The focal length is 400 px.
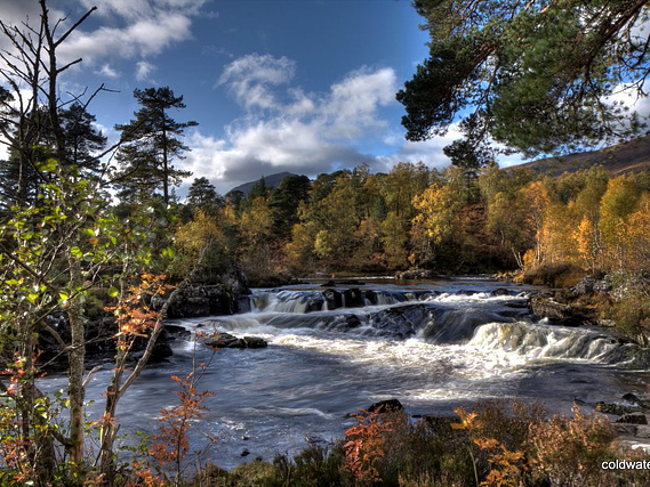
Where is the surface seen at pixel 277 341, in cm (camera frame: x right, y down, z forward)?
(-214, 442, 1786)

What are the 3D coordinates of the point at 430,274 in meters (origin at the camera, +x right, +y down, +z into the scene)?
(11.23, 3.30, 41.95)

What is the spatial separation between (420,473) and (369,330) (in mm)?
14443

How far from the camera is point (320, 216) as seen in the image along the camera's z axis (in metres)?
58.3

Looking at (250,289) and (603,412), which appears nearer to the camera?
(603,412)

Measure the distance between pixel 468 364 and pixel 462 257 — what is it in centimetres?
3989

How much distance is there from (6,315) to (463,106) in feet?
32.6

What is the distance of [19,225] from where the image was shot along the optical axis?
2858 mm

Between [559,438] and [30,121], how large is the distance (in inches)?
240

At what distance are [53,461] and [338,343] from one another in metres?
13.4

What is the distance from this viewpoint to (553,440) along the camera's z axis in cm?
421

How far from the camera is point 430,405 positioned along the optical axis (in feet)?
30.3

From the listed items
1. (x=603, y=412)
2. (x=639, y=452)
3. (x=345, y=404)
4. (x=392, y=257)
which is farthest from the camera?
(x=392, y=257)

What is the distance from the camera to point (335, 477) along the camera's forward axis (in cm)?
497

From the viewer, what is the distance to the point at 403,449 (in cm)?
537

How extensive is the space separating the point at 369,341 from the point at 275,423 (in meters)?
8.92

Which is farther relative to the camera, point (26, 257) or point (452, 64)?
point (452, 64)

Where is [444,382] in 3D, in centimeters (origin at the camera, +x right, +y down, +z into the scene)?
(341, 395, 1114)

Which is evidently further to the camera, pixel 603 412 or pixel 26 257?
pixel 603 412

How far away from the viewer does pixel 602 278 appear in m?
23.6

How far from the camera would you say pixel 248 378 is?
1262 cm

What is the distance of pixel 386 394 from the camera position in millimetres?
10297

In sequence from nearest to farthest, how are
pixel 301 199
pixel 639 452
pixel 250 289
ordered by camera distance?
pixel 639 452 < pixel 250 289 < pixel 301 199
